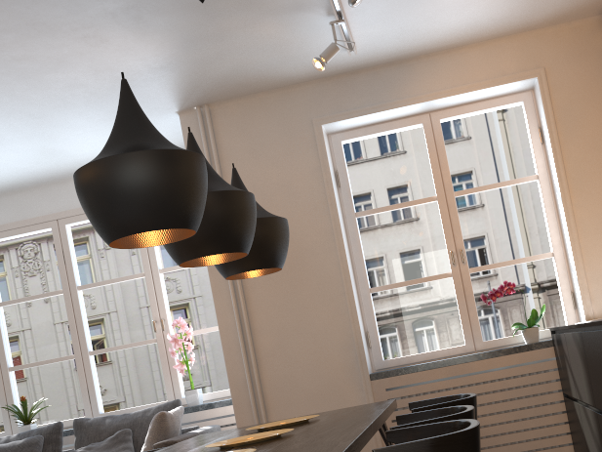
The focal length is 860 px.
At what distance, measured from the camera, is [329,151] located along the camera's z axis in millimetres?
5984

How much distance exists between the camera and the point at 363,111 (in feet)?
19.0

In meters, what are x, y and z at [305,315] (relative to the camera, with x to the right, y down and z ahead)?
(0.03, 0.59, 5.70)

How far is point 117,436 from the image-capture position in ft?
19.6

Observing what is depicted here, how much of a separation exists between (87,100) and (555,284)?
161ft

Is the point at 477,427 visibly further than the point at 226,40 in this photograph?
No

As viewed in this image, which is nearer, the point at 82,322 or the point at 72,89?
the point at 72,89

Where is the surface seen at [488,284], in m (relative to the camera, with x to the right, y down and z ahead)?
(12.03, 3.72, 54.85)

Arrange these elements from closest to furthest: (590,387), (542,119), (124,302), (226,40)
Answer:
1. (590,387)
2. (226,40)
3. (542,119)
4. (124,302)

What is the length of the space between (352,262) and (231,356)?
1049mm

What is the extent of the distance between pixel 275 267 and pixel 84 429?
287 centimetres

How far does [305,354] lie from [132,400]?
58.3m

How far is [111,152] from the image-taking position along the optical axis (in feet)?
8.71

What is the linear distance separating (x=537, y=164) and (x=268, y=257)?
255cm

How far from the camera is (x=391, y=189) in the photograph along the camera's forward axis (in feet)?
189

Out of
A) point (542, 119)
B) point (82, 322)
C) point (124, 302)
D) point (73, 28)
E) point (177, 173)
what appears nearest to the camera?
point (177, 173)

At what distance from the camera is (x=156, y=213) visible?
262 centimetres

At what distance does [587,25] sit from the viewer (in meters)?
5.63

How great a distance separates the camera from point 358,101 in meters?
5.83

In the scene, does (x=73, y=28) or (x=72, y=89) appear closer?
(x=73, y=28)

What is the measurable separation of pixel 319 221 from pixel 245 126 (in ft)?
2.68

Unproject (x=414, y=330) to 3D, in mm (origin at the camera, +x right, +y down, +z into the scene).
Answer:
(7388, 6786, 55761)

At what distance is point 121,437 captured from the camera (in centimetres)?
597
